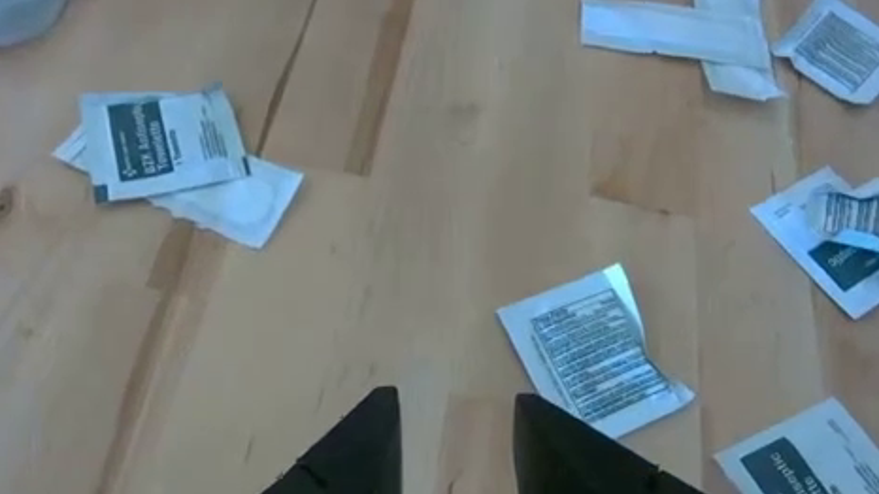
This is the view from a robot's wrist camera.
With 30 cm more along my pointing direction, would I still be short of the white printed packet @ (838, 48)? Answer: Nope.
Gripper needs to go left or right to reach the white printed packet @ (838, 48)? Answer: Right.
